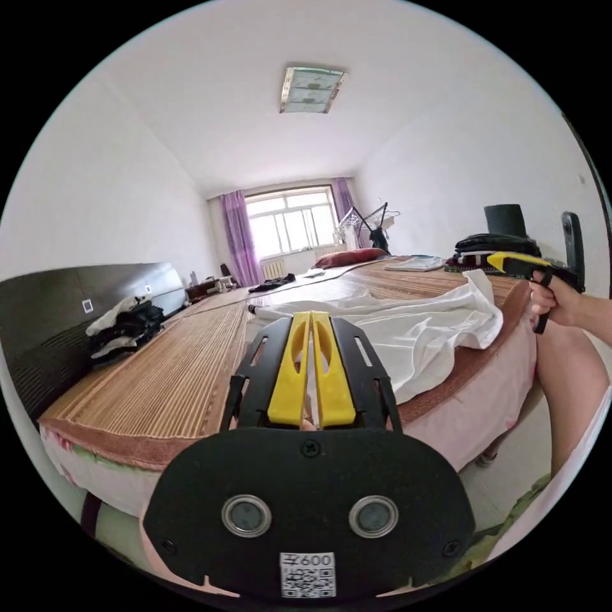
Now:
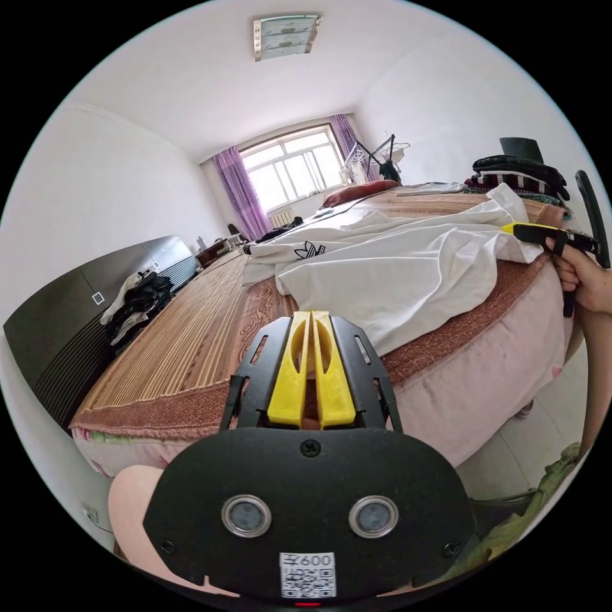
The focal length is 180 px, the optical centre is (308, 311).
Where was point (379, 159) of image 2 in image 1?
[371, 224]
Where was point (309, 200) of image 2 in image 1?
[301, 255]
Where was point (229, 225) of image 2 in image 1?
[222, 265]
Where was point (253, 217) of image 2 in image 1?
[246, 262]
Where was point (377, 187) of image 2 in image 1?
[367, 255]
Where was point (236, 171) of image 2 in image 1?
[238, 215]
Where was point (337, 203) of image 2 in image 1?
[329, 266]
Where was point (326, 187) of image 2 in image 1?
[318, 244]
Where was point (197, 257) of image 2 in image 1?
[187, 291]
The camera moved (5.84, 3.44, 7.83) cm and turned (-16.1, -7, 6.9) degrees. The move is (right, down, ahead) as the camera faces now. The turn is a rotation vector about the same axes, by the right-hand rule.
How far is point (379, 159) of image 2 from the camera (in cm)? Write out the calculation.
In image 1: (371, 224)
Lens distortion: too large to triangulate
Estimated depth ≈ 241.6 cm
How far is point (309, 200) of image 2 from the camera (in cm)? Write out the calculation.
In image 1: (301, 255)
Lens distortion: too large to triangulate
Estimated depth ≈ 386.7 cm
